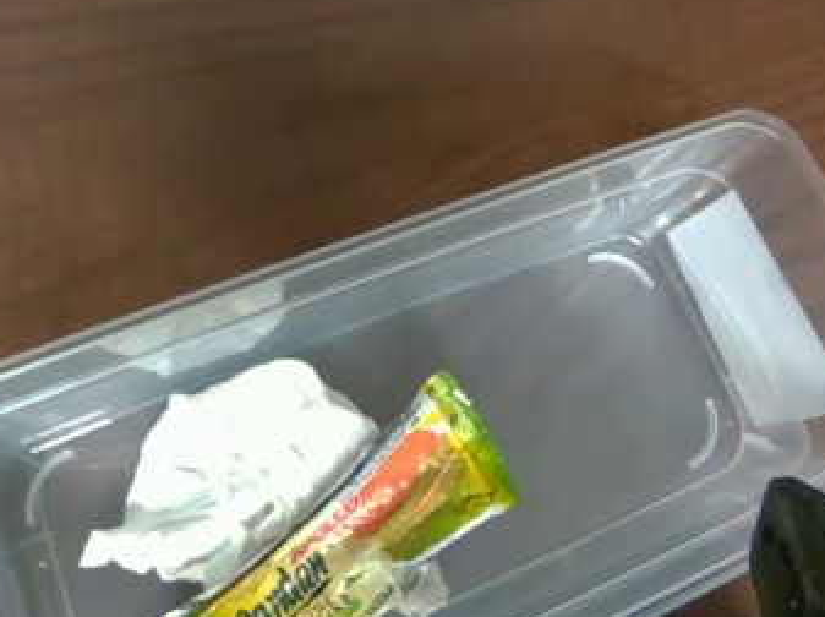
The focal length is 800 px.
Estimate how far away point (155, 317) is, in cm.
23.9
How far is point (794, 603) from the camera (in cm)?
8.3
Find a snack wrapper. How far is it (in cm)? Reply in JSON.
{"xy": [432, 486], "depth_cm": 28.1}
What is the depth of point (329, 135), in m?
0.367
